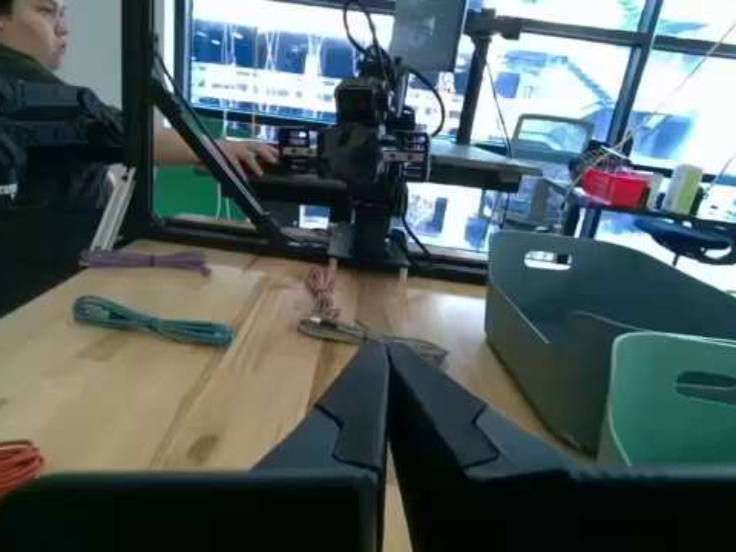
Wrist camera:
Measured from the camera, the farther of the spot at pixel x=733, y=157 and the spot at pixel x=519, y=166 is the spot at pixel x=733, y=157.
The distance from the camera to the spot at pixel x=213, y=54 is 3.4 m.
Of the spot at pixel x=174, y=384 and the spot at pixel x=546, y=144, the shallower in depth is the spot at pixel x=174, y=384.
